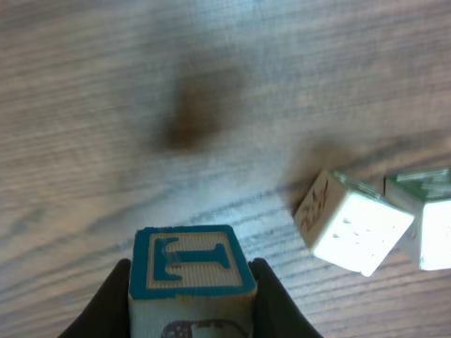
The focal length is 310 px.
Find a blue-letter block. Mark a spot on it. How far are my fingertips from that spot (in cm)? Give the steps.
Where the fingertips would meet: pixel (184, 277), depth ≈ 9.5 cm
Blue-letter block: pixel (192, 286), depth ≈ 7.9 cm
Forward = object depth - fingertip depth = 7.9 - 9.5 = -1.6 cm
Right of the fingertips ≈ 0.2 cm
Down from the fingertips ≈ -0.3 cm
Distance = sqrt(forward^2 + right^2 + down^2) = sqrt((-1.6)^2 + 0.2^2 + (-0.3)^2) = 1.6 cm
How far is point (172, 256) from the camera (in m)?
0.088
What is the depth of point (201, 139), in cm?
14.2
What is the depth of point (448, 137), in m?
0.135
